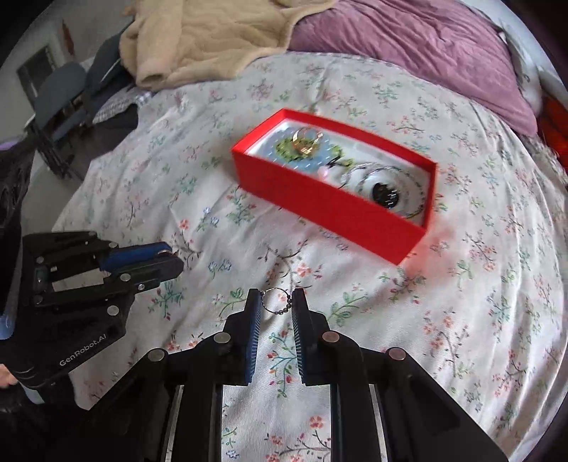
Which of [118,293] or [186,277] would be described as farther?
[186,277]

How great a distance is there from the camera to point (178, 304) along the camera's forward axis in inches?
6.77

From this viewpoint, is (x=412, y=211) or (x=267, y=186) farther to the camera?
(x=267, y=186)

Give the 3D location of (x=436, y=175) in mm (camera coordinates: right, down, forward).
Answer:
(141, -58, 152)

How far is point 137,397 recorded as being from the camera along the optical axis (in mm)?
43

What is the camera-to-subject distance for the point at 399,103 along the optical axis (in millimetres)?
268

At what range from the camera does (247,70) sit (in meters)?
0.369

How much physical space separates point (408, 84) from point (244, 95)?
1.056ft

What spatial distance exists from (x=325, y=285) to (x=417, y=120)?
30.6cm

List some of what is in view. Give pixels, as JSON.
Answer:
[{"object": "beaded silver ring", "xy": [276, 301]}]

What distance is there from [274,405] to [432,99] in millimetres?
486

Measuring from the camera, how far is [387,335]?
143mm

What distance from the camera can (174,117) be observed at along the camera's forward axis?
1.257ft

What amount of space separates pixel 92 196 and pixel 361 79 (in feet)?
1.735

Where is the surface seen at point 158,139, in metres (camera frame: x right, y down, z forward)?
(-0.228, -0.192, 0.339)

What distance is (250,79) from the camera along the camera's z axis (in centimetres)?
35.2

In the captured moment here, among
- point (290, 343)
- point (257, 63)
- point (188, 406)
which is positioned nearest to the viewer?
point (188, 406)

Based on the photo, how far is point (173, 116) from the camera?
39.2 cm
